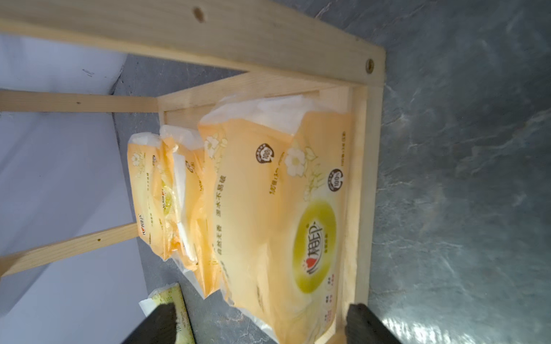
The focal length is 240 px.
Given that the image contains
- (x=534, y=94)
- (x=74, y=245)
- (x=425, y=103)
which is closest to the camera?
(x=534, y=94)

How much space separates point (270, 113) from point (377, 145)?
0.066m

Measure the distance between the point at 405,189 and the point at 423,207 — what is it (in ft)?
0.041

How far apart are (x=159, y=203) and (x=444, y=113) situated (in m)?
0.240

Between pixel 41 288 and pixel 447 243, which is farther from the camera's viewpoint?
pixel 41 288

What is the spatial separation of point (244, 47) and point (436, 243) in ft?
0.429

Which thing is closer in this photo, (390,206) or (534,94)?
(534,94)

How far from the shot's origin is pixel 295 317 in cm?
12.4

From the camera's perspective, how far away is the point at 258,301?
125 mm

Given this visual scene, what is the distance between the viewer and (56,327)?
0.523m

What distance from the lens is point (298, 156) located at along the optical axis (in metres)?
0.113

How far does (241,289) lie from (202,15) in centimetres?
11.8

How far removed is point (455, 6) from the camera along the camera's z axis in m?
0.117

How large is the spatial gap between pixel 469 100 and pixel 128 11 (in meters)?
0.136

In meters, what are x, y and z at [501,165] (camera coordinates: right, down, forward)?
(0.097, -0.002, 0.113)

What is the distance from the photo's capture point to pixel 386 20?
137 millimetres

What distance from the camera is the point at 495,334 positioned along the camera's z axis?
0.121m

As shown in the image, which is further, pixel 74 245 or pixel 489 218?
pixel 74 245

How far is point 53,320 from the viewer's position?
1.711 ft

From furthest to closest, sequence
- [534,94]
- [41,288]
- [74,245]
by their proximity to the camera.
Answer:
[41,288] → [74,245] → [534,94]

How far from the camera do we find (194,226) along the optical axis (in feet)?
0.642

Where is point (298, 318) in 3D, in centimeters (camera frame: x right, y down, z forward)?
(1.1, 7.2, 12.6)

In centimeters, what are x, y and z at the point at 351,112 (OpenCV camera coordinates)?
(3.9, -2.9, 13.3)
